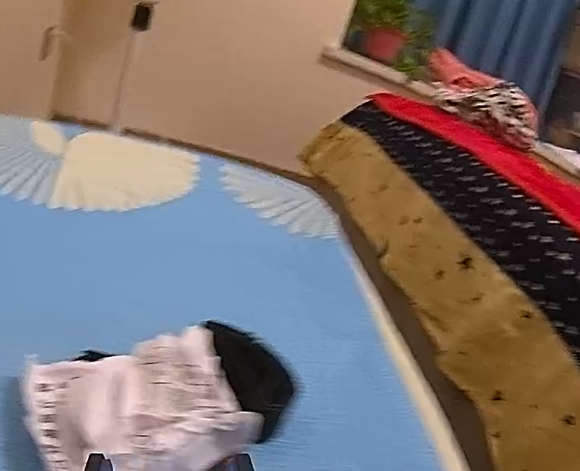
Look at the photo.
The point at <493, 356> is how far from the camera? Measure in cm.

58.5 centimeters

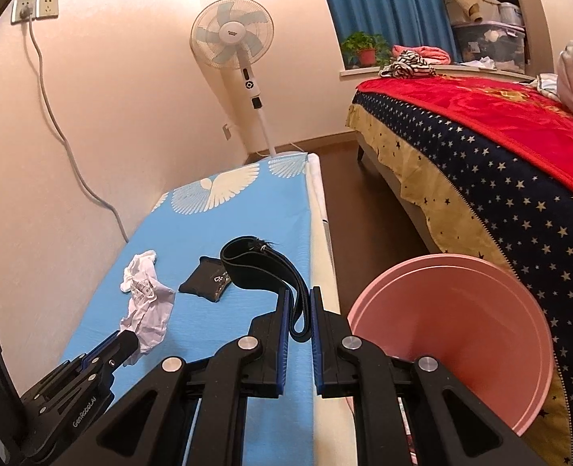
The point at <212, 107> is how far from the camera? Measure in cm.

119.3 centimeters

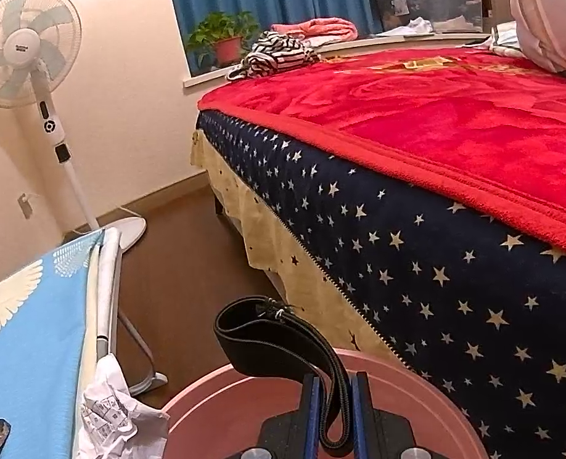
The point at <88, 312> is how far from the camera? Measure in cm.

39.1 centimeters

